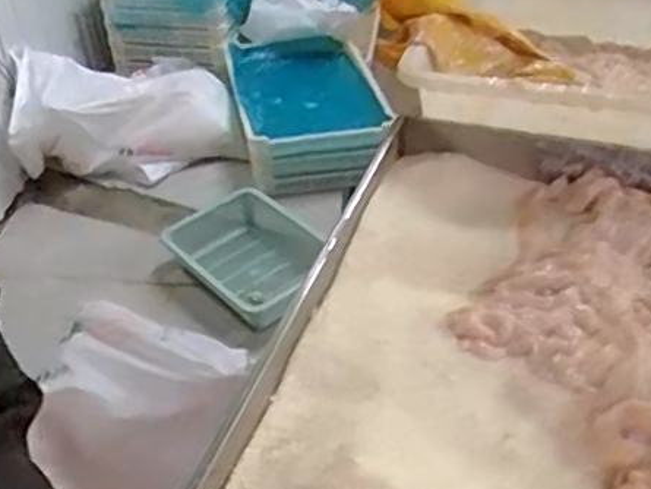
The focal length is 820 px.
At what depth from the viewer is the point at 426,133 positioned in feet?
2.928

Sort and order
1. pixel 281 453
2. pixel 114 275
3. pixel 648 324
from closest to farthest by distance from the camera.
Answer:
pixel 281 453 < pixel 648 324 < pixel 114 275

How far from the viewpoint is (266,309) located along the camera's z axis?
5.753 feet

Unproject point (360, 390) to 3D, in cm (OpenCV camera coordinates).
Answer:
(2.7, 11.4, 64.5)

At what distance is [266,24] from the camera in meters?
2.463

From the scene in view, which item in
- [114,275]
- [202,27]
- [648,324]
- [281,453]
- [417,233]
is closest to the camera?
[281,453]

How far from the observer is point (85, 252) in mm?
2057

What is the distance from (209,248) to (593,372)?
1445 mm

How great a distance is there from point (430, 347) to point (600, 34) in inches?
23.61

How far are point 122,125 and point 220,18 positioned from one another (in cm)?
48.5

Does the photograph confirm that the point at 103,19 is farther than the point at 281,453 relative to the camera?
Yes

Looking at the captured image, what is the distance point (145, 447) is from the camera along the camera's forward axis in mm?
1192

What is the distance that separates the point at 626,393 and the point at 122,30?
2.171m

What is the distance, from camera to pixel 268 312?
5.716 ft

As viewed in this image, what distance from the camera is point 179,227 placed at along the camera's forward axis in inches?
82.21

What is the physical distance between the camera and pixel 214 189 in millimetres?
2178

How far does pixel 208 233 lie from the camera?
2044 millimetres

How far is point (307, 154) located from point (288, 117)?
0.190m

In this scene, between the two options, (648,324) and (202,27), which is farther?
(202,27)

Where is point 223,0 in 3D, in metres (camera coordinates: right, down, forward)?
(-0.313, -0.742, 2.472)

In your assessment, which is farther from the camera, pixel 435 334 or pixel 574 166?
pixel 574 166

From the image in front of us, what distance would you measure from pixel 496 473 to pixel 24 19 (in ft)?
6.406

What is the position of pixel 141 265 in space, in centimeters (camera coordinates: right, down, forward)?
(-46.1, 5.2, 204.2)
